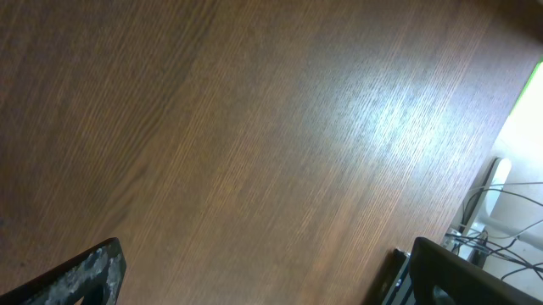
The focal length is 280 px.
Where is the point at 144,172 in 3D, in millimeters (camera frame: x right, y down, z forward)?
(-126, 21, 279)

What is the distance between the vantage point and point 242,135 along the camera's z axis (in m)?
0.29

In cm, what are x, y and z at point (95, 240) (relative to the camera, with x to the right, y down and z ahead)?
(-17.8, 9.1, 28.0)

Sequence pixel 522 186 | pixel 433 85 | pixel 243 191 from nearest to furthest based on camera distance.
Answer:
pixel 243 191, pixel 433 85, pixel 522 186

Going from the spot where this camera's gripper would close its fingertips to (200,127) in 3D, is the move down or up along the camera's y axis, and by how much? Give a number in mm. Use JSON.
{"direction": "up", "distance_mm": 59}

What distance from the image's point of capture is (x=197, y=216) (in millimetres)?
297

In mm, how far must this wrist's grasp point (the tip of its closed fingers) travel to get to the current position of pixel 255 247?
234

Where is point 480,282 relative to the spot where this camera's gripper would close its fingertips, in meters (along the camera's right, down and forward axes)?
(0.049, -0.005, -0.032)

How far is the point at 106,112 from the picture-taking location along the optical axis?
0.26 meters

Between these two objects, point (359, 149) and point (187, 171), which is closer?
point (187, 171)

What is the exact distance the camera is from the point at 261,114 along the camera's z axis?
0.959 feet

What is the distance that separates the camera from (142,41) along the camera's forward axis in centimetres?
25.9

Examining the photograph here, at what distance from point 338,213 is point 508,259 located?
5.068 ft

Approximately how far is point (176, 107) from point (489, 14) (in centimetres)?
37.9

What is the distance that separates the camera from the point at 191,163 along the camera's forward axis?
0.939 ft

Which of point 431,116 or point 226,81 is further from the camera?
point 431,116

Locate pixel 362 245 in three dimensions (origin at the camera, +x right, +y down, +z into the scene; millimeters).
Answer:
(117, 118, 344)

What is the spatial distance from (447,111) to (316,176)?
18.3cm

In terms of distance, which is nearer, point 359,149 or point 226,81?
point 226,81

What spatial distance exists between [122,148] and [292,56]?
0.20 meters

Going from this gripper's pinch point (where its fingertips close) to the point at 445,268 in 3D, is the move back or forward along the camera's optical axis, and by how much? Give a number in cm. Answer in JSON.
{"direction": "back", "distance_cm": 2.2}

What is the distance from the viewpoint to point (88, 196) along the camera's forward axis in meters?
0.27

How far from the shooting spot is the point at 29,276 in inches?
10.78

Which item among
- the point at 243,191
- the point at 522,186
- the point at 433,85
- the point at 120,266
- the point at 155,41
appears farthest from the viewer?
the point at 522,186

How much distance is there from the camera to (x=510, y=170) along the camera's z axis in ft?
4.36

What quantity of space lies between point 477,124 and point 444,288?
1.174ft

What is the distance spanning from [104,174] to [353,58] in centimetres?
28.7
